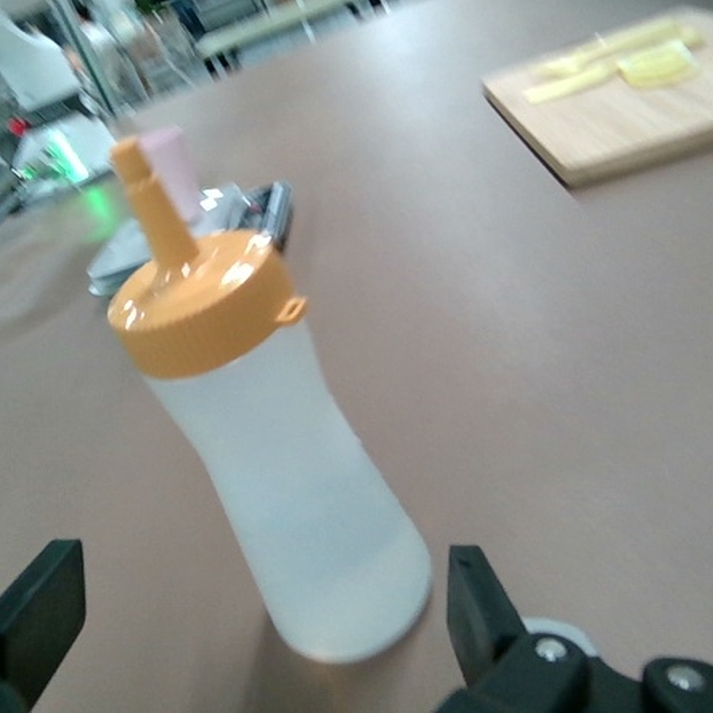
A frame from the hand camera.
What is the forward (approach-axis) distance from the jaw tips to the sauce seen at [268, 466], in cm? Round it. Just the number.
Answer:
3
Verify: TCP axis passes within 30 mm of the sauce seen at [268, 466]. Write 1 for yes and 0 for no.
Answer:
1
